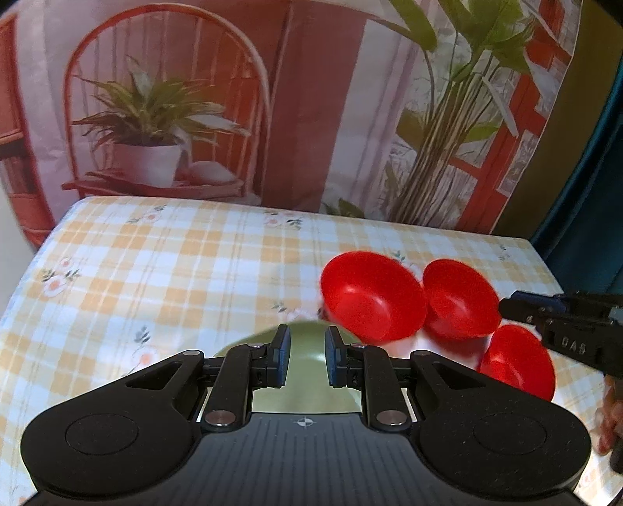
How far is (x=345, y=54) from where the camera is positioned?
0.340m

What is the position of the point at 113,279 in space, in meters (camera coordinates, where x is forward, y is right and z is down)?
(0.302, -0.236, 0.020)

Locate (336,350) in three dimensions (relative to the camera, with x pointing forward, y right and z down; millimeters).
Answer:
(113, 12, 35)

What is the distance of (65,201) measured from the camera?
0.499 meters

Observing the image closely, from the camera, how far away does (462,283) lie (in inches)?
13.83

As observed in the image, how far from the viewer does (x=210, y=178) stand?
0.498 metres

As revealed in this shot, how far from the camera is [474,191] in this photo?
49.3 cm

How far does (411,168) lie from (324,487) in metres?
0.518

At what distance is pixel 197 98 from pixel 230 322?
34.5cm

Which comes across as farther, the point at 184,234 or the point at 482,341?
the point at 184,234

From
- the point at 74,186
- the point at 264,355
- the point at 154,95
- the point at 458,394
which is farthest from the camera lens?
the point at 74,186

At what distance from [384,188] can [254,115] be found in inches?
10.49

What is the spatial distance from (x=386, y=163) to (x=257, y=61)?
0.274 m

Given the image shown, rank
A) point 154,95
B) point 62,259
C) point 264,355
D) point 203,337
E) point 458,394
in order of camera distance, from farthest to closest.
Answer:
point 154,95 > point 62,259 > point 203,337 > point 264,355 > point 458,394

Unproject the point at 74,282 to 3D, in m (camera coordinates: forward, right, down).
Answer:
(0.284, -0.292, 0.024)

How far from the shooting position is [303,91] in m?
0.387

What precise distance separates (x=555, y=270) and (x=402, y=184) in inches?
17.53

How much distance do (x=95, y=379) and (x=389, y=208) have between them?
0.544 metres

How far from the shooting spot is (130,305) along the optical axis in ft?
0.931

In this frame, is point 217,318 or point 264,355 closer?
point 264,355

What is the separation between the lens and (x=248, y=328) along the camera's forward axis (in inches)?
11.69

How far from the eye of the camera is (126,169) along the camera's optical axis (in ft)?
1.520

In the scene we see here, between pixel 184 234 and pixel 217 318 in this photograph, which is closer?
pixel 217 318
